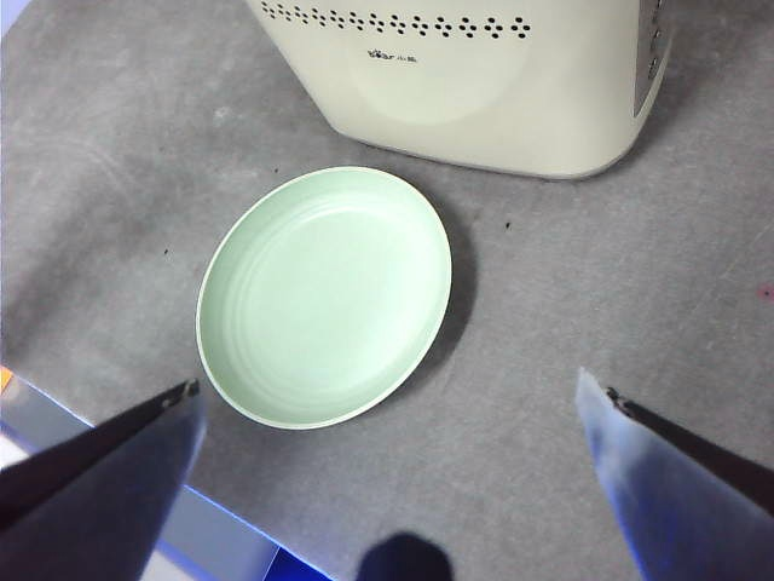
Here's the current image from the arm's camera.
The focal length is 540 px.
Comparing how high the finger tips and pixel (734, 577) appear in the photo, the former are higher.
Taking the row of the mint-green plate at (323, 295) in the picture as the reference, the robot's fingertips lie below it.
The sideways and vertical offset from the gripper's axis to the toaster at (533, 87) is 7.4 cm to the right and 6.7 cm up.
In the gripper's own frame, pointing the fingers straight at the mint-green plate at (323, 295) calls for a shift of 5.4 cm to the left and 8.1 cm down.
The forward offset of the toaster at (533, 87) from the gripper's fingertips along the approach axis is 19.7 cm.
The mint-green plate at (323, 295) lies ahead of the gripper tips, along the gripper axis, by 26.4 cm.
